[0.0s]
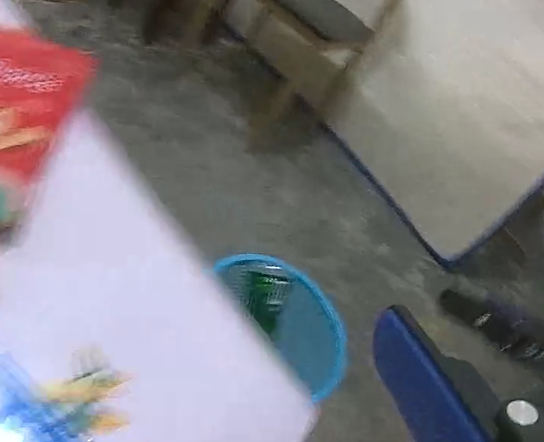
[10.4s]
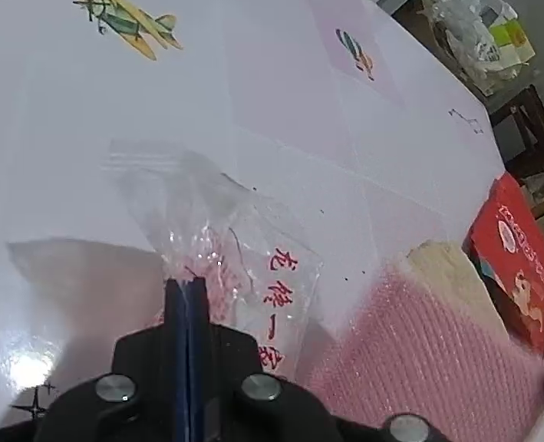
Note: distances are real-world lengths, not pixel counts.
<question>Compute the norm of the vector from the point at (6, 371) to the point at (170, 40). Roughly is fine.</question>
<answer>roughly 19 cm</answer>
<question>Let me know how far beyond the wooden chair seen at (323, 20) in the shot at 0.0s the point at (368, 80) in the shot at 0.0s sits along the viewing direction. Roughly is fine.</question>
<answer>Just about 39 cm.</answer>
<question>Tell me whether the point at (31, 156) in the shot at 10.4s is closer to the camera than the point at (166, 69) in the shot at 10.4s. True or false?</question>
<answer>true</answer>
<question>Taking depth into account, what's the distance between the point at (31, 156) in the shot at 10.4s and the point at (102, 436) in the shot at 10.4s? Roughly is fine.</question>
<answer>It comes to 12 cm.</answer>
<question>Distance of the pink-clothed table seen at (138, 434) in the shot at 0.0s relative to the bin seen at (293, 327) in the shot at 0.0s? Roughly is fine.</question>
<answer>Straight line: 58 cm.</answer>
